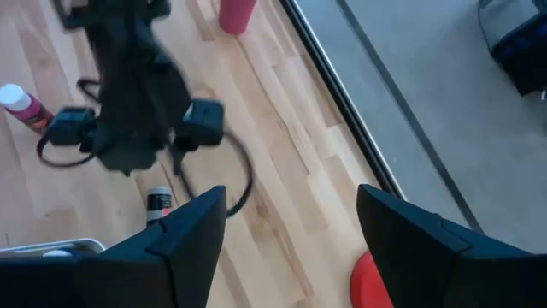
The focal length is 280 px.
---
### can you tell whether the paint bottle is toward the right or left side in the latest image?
left

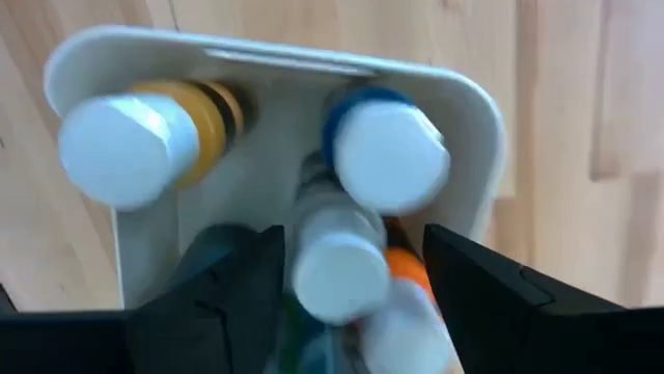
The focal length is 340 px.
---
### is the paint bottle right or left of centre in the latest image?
left

